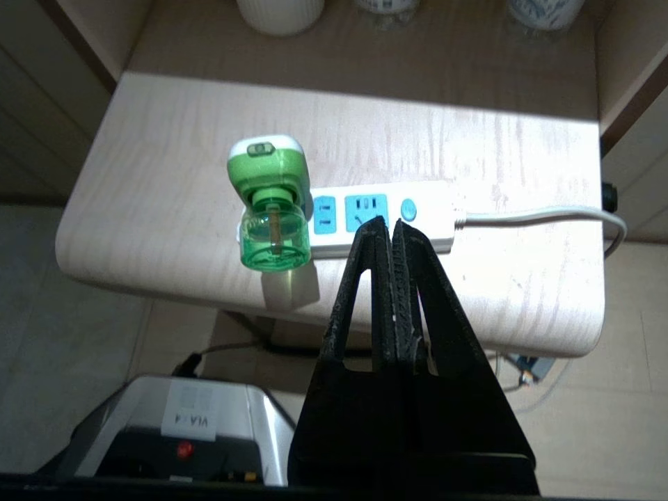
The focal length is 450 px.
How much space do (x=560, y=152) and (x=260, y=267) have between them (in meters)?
0.280

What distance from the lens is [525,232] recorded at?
36.3cm

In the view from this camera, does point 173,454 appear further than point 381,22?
Yes

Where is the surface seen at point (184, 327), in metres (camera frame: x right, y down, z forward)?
(-0.382, 0.196, 1.145)

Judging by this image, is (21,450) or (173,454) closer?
(173,454)

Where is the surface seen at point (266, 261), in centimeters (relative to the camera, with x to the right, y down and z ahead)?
(-4.6, 0.7, 29.8)

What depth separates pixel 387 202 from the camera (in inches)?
13.88

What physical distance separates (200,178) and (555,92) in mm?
339

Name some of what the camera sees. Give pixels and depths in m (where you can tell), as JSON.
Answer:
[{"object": "grey machine", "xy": [182, 431], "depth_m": 0.815}, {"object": "white power strip", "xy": [387, 211]}]

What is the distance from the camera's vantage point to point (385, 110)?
41.7 centimetres

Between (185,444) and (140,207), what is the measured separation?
0.569 m

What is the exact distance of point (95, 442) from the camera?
829mm

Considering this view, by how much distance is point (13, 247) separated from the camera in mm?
1283

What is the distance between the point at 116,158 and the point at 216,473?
1.946 feet

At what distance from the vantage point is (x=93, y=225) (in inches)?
15.80

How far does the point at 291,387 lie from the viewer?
1.023m

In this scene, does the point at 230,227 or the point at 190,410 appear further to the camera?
the point at 190,410

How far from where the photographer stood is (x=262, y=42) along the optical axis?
0.459 metres
